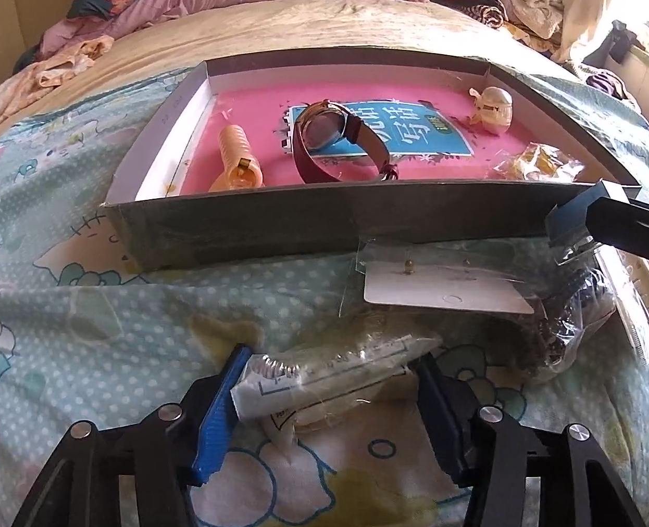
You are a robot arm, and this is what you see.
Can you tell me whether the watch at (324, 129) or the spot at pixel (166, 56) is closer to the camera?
the watch at (324, 129)
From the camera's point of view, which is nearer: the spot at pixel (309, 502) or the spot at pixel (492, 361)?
the spot at pixel (309, 502)
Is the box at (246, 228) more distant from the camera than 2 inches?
yes
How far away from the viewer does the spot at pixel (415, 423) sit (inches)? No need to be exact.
approx. 4 inches
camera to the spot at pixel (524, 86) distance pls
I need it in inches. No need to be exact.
approx. 9 inches
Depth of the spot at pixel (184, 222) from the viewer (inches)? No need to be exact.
approx. 5 inches
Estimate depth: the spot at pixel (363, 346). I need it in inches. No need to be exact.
approx. 4 inches
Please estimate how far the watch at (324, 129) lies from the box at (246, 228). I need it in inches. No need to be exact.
approx. 4 inches
